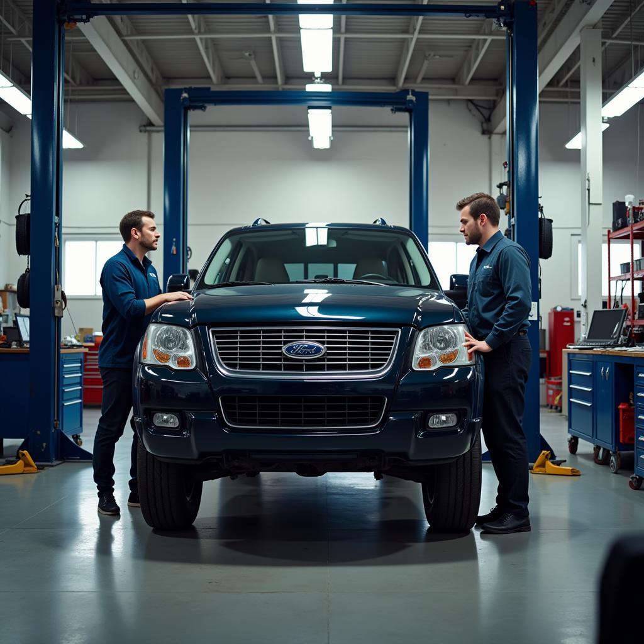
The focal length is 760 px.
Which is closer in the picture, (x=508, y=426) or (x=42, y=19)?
(x=508, y=426)

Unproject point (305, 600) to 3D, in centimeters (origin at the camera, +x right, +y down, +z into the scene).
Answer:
(-6, 101, 273)

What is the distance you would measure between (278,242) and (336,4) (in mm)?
2592

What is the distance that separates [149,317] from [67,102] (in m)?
12.8

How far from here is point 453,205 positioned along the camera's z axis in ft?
51.9

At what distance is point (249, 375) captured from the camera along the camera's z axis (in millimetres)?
3096

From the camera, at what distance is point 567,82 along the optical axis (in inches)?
603

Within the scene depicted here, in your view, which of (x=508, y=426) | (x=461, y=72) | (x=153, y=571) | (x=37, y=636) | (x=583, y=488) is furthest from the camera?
(x=461, y=72)

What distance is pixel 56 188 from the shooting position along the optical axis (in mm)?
5883

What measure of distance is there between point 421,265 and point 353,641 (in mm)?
2367

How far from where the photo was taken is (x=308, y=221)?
1650 centimetres

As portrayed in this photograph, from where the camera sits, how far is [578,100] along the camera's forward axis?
15.5 meters

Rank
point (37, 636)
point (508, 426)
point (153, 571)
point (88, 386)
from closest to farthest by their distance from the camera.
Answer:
point (37, 636)
point (153, 571)
point (508, 426)
point (88, 386)

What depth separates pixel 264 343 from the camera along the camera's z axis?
316 cm

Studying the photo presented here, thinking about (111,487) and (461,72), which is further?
(461,72)

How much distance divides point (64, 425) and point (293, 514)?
3.44 metres

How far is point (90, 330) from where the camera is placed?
47.8 feet

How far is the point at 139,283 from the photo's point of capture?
4.29m

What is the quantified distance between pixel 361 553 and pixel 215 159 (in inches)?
528

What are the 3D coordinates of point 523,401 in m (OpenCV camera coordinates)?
(0.97, 0.38, 3.64)

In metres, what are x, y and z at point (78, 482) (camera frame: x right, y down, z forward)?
(-1.66, 1.09, 5.14)

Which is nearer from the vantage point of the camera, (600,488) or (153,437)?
(153,437)

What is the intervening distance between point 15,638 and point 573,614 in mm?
1842
